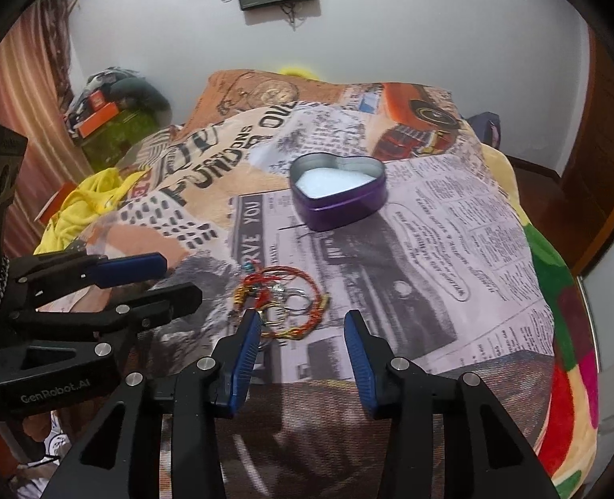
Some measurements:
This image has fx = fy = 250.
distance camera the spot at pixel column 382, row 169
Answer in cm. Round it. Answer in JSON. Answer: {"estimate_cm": 23}
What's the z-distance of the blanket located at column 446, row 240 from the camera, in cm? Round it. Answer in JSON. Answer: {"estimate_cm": 19}
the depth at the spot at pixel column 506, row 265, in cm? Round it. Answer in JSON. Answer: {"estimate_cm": 16}
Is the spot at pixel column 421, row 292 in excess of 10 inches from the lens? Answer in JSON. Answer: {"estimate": false}
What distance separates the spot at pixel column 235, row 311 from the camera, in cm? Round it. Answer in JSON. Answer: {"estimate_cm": 16}
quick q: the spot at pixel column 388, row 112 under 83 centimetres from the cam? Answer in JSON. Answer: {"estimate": true}
